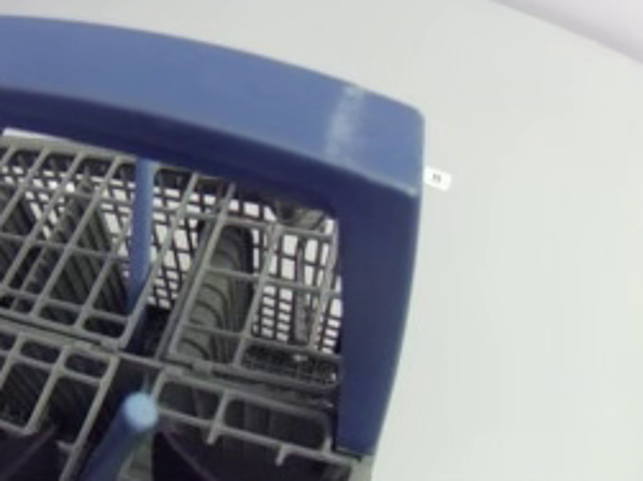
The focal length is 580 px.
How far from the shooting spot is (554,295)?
31.7 centimetres

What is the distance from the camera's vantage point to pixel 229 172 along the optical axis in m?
0.069

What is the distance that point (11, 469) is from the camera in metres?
0.063

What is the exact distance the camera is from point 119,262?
0.167 metres

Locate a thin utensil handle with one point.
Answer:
(134,413)

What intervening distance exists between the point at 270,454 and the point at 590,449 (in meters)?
0.208

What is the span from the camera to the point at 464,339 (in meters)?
0.295

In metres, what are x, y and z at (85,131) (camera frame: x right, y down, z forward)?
(-0.028, -0.014, 0.067)

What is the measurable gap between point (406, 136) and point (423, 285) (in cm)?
24.8

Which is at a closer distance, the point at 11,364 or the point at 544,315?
the point at 11,364

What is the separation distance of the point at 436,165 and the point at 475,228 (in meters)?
0.053

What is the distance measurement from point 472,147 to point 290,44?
16.2 cm

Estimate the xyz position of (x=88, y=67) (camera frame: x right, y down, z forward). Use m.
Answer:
(-0.028, -0.022, 0.066)

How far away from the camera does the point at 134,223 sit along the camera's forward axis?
143mm

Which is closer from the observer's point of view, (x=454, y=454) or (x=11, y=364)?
(x=11, y=364)

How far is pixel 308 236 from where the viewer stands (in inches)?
6.68

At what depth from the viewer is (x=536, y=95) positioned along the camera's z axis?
0.428 m

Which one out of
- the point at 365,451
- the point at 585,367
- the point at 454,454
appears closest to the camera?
the point at 365,451
